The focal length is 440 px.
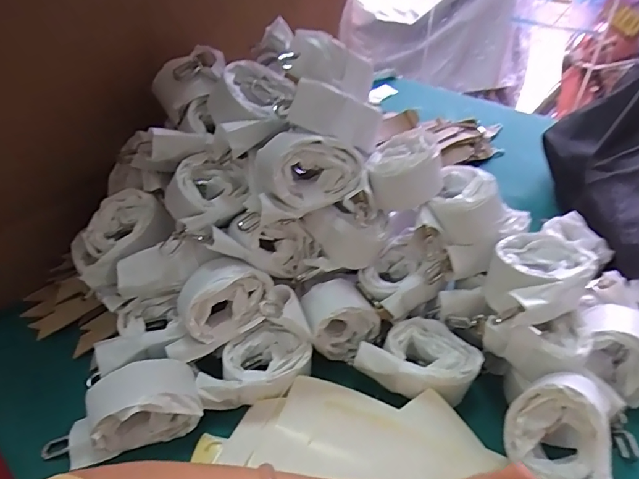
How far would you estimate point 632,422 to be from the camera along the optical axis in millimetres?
479

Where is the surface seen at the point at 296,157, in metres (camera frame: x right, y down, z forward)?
(-0.022, -0.075, 0.405)

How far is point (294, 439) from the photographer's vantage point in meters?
0.41

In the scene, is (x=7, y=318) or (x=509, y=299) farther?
(x=7, y=318)

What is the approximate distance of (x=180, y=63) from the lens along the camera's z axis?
1.572 ft

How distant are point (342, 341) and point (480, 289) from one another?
0.506ft

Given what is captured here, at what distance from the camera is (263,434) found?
415 mm

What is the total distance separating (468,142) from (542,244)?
477 millimetres

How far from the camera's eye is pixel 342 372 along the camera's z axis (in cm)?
47.7

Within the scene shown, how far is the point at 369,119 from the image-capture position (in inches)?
17.75

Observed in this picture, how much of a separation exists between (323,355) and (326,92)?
0.27 m

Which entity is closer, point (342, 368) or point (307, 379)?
point (307, 379)

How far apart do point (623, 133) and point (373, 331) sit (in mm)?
550

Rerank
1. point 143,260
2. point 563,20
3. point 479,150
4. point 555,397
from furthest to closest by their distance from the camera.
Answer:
1. point 563,20
2. point 479,150
3. point 143,260
4. point 555,397

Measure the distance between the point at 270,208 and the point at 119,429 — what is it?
237 millimetres

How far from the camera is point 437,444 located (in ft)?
1.32

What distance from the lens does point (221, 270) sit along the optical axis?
0.42 meters

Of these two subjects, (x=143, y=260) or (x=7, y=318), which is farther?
(x=7, y=318)

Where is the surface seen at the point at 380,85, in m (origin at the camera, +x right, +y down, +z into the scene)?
(0.176, -0.443, 1.265)

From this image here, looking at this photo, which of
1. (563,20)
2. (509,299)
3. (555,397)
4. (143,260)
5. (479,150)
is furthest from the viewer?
(563,20)

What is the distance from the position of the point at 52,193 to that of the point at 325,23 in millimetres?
582

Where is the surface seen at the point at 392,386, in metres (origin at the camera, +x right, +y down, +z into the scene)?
(0.072, 0.146, 0.436)

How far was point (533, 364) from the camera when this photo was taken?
41.0 centimetres
